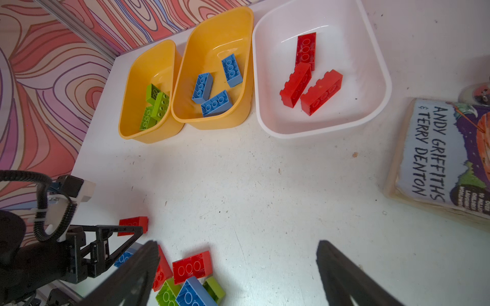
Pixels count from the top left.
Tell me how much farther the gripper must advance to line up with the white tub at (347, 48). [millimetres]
272 millimetres.

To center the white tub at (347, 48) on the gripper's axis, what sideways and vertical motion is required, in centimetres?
19.5 centimetres right and 10.3 centimetres up.

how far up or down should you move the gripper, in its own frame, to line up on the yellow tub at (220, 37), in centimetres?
13.1 centimetres up.

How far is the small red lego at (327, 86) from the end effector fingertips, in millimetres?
260 millimetres.

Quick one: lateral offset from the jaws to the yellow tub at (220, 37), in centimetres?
3.2 centimetres left.

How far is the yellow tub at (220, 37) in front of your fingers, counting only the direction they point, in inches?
16.8 inches.

